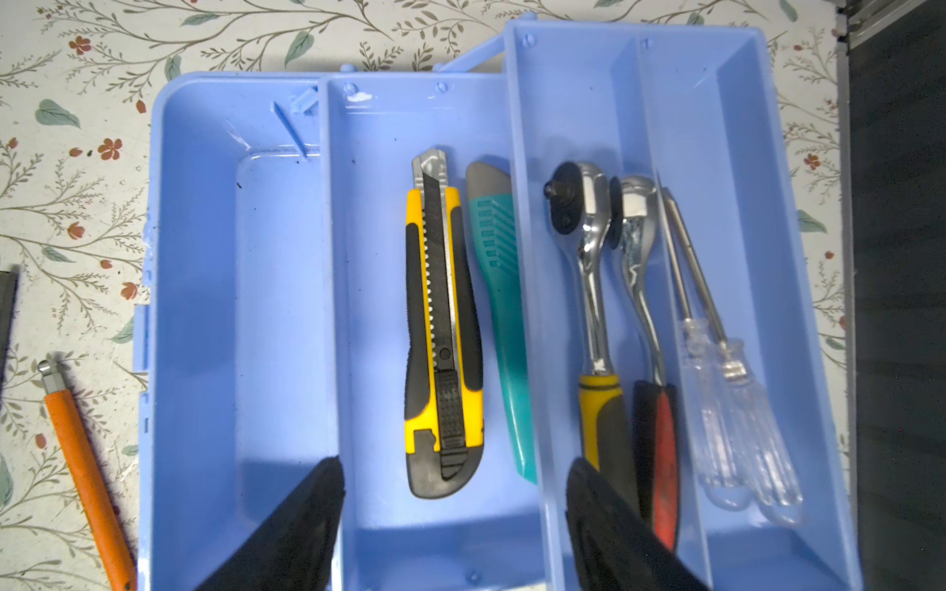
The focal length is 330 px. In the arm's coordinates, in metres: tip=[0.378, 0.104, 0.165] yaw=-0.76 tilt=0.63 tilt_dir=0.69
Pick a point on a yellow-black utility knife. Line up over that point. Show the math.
Yellow-black utility knife: pixel (445, 358)
Going straight down, the gripper lands at: (441, 425)
Offset right in the image ≈ 0.001 m
Offset up in the image ≈ 0.029 m
Image right, in the arm's axes = (cos(yaw), sin(yaw)) = (cos(-0.76), sin(-0.76)) = (0.725, -0.689)
Image up, in the arm's axes = (-sin(yaw), cos(yaw)) = (0.689, 0.725)
Move = offset right × image right + offset up × image up = 0.001 × (0.725, -0.689) + 0.029 × (0.689, 0.725) = (0.021, 0.020) m
New position = tip + move = (0.378, 0.104) + (0.021, 0.020) = (0.399, 0.124) m
Length of the move = √(0.021² + 0.020²) = 0.029 m
Lined up already (within 0.02 m)? 0.029 ≥ 0.02, so no
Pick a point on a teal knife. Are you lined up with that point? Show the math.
Teal knife: pixel (488, 181)
Going straight down, the gripper lands at: (441, 425)
Offset right in the image ≈ 0.024 m
Offset up in the image ≈ 0.115 m
Image right, in the arm's axes = (cos(yaw), sin(yaw)) = (cos(-0.76), sin(-0.76)) = (0.725, -0.689)
Image up, in the arm's axes = (-sin(yaw), cos(yaw)) = (0.689, 0.725)
Move = offset right × image right + offset up × image up = 0.024 × (0.725, -0.689) + 0.115 × (0.689, 0.725) = (0.097, 0.067) m
New position = tip + move = (0.378, 0.104) + (0.097, 0.067) = (0.475, 0.171) m
Length of the move = √(0.097² + 0.067²) = 0.118 m
Lined up (within 0.02 m)? 0.118 ≥ 0.02, so no
